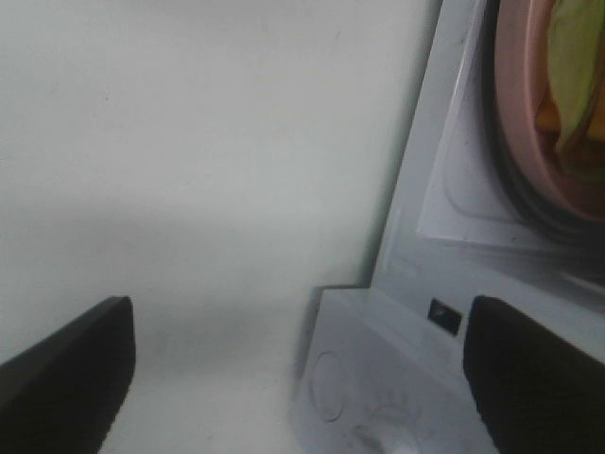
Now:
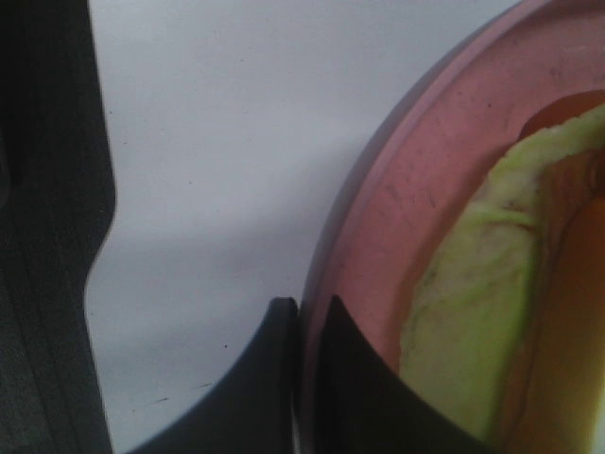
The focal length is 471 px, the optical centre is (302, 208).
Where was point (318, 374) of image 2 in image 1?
on the gripper
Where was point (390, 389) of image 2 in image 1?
on the gripper
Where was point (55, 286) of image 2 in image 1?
out of view
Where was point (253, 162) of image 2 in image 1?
out of view
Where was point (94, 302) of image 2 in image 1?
out of view
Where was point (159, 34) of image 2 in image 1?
out of view
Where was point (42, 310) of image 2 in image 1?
out of view
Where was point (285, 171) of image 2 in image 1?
out of view
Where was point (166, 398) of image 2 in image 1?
out of view
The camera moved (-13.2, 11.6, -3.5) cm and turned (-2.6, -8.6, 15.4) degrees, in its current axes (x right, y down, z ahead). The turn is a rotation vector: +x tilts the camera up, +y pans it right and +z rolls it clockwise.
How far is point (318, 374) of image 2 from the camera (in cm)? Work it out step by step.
Match in image 1: it moves with the camera, so can't triangulate
Estimated depth ≈ 9.6 cm
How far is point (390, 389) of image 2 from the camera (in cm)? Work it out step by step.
Match in image 1: it moves with the camera, so can't triangulate
Estimated depth ≈ 7.7 cm
